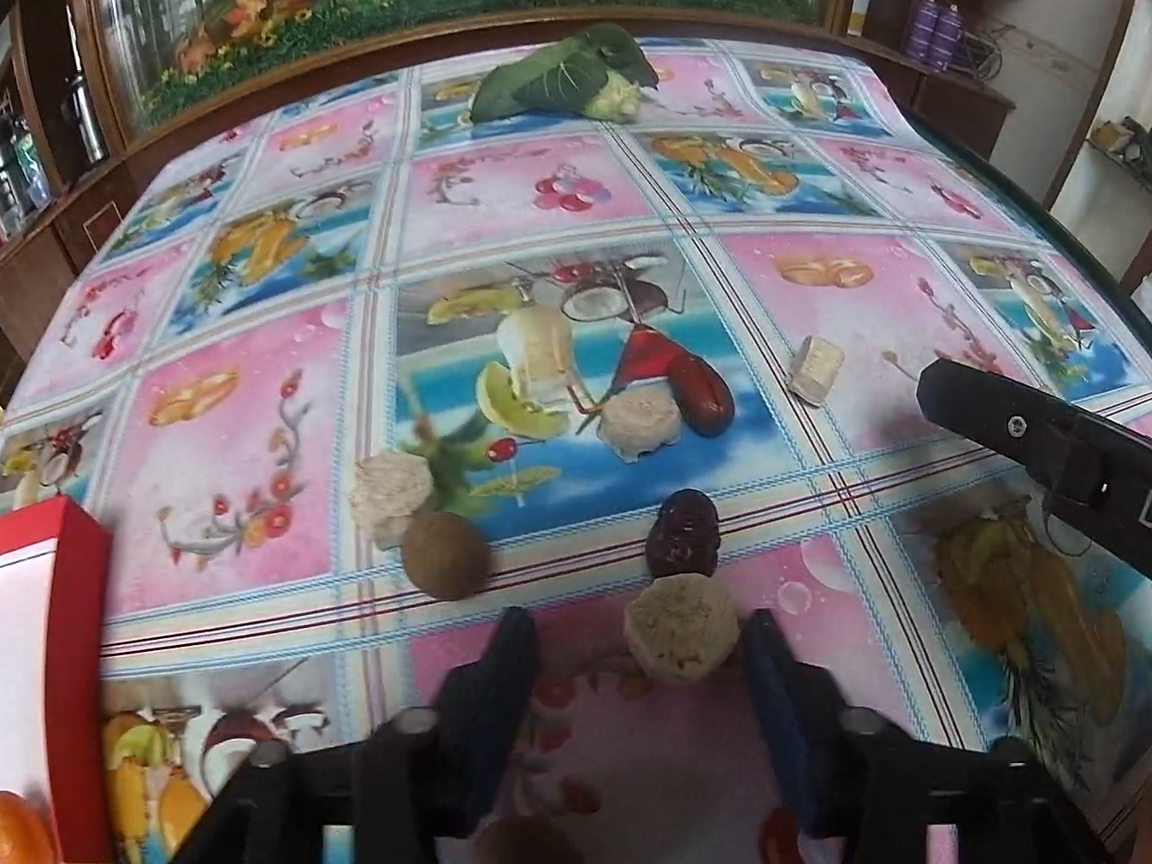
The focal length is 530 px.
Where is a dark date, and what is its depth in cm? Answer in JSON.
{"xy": [705, 400], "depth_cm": 15.6}
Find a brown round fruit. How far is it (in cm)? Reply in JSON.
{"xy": [448, 559], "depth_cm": 11.9}
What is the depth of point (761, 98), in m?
0.37
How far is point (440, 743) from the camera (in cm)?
7.1
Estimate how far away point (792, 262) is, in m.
0.22
